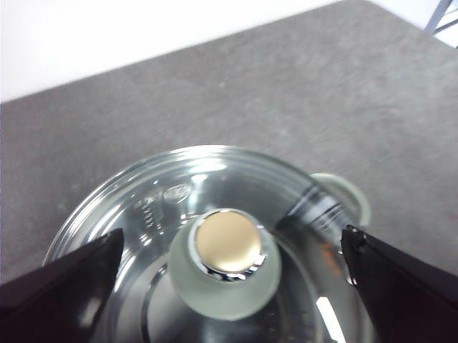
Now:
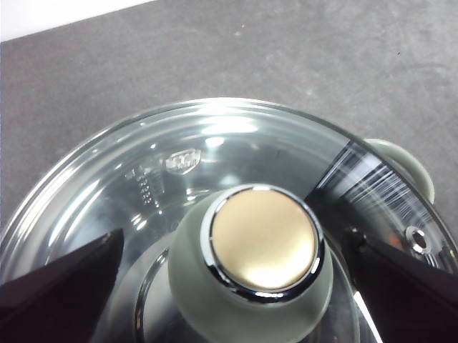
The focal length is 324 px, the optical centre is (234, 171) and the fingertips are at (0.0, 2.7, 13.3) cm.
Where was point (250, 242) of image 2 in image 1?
[220, 245]
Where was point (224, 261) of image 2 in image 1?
[204, 257]
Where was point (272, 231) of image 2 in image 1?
[234, 238]
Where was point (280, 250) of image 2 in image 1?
[239, 249]
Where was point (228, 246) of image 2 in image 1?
[207, 247]
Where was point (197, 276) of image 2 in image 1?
[188, 269]
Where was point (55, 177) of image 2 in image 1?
[87, 205]
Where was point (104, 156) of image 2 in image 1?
[120, 191]
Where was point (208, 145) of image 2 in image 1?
[195, 181]
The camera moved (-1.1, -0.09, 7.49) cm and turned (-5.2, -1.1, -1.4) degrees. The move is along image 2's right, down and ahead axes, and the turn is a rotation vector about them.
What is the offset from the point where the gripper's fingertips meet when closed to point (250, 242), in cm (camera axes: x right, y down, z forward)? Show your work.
Same point in image 1: (220, 245)
Lens distortion: small
With the camera's turn undone = (220, 245) rotated by (5.2, 1.1, 1.4) degrees = (225, 214)
Disparity in y = 214 - 242 = -28 px
Pixels from centre = 214 - 171 = 43 px
Depth = (focal length * move down - pixels from centre * move ahead) / disparity = (324 * (-0.09) - 43 * 7.49) / (-28) = (-29.16 - 322.07) / (-28) = -351.23 / (-28) = 12.5 cm
Right of the camera = (x - centre x) * depth / focal length = (250 - 234) * 12.5 / 324 = 0.6 cm
Down from the camera = (y - centre y) * depth / focal length = (242 - 171) * 12.5 / 324 = 2.7 cm
From the fingertips = (right, down, depth) - fingertips = (0.6, 2.7, 12.5) - (0.0, 2.7, 13.3) = (0.6, 0.0, -0.8) cm
Between the fingers? yes
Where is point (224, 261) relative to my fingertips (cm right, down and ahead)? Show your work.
Same point in image 1: (204, 257)
Lens distortion: small
With the camera's turn undone = (204, 257) rotated by (5.2, 1.1, 1.4) degrees = (209, 225)
Disparity in y = 225 - 261 = -36 px
Pixels from centre = 225 - 171 = 54 px
Depth = (focal length * move down - pixels from centre * move ahead) / disparity = (324 * (-0.09) - 54 * 7.49) / (-36) = (-29.16 - 404.46) / (-36) = -433.62 / (-36) = 12.0 cm
Right of the camera = (x - centre x) * depth / focal length = (224 - 234) * 12.0 / 324 = -0.4 cm
Down from the camera = (y - centre y) * depth / focal length = (261 - 171) * 12.0 / 324 = 3.3 cm
From the fingertips = (right, down, depth) - fingertips = (-0.4, 3.3, 12.0) - (0.0, 2.7, 13.3) = (-0.4, 0.6, -1.3) cm
Between the fingers? yes
